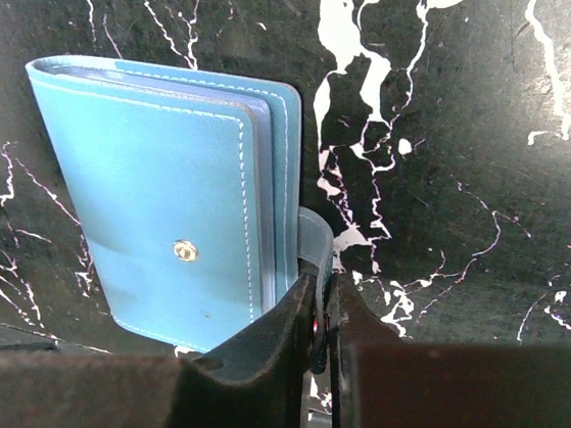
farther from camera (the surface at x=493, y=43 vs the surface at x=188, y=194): The surface at x=188, y=194
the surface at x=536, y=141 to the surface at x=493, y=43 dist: 1.1 inches
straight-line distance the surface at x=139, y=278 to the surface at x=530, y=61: 5.6 inches
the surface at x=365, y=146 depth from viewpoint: 5.2 inches
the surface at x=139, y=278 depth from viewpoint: 6.5 inches
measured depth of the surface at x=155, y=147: 5.1 inches
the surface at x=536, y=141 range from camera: 4.4 inches
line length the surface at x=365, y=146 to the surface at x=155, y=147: 2.3 inches
